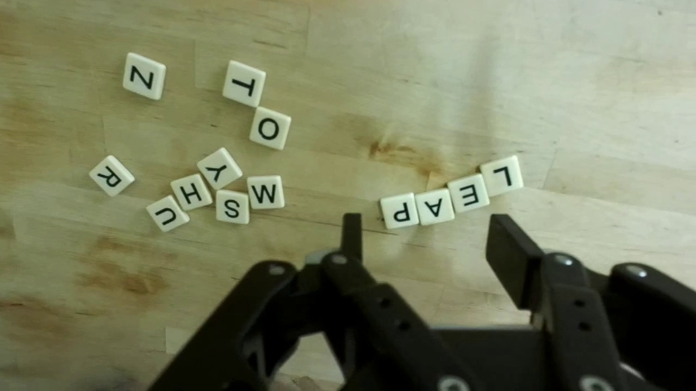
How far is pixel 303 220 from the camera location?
233 mm

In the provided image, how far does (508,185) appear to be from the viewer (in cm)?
21.4

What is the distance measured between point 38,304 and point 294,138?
0.717 ft

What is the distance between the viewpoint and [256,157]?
22.0 centimetres

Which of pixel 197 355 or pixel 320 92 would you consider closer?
pixel 197 355

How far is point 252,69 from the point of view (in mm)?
199

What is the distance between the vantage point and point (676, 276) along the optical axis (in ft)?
0.75

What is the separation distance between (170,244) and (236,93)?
0.11 metres

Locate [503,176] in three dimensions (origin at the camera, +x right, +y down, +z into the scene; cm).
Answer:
(8.1, -1.1, 21.2)

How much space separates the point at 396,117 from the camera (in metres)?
0.21

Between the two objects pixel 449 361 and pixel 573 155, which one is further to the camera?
pixel 573 155

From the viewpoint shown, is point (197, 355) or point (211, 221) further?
point (211, 221)

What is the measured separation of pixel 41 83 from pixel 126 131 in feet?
0.16

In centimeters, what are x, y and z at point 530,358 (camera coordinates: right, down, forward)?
(3.9, 3.5, 8.6)

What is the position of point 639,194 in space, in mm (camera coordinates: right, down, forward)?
(153, -2, 212)

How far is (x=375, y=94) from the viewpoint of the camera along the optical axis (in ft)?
0.67

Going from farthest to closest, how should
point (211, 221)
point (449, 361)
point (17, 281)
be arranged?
point (17, 281), point (211, 221), point (449, 361)

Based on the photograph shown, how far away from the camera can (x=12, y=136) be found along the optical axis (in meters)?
0.23

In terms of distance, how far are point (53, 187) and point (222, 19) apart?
0.15 m

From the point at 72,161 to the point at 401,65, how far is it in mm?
193

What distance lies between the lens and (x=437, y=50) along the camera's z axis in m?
0.19

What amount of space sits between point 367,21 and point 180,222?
0.502 ft

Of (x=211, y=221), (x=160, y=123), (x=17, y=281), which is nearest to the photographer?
(x=160, y=123)
